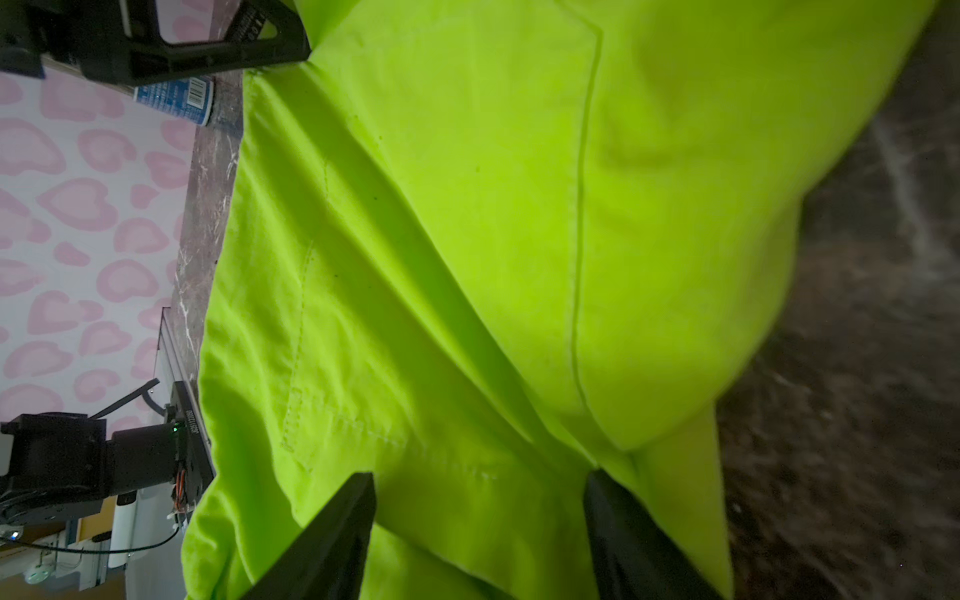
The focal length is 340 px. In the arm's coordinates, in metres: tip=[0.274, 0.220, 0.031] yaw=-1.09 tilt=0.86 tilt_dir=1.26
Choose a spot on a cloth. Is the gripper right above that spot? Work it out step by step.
Cloth: pixel (525, 180)
Going straight down, the gripper lands at: (479, 492)
Offset right in the picture: about 0.013 m
Offset up in the picture: about 0.083 m
Picture right, in the arm's axes = (cos(yaw), sin(yaw)) = (cos(-1.09), sin(-1.09)) = (0.462, -0.887)
Picture up, in the arm's axes = (-sin(yaw), cos(yaw)) = (0.887, 0.462)
Move = offset right * picture right + offset up * picture up = 0.013 * (0.462, -0.887) + 0.083 * (0.887, 0.462) = (0.080, 0.027) m
Goal = tip + move = (0.274, 0.220) + (0.080, 0.027) = (0.354, 0.247) m
Length of the move = sqrt(0.080^2 + 0.027^2) = 0.084 m
Lined up (within 0.02 m)? 0.084 >= 0.02, so no
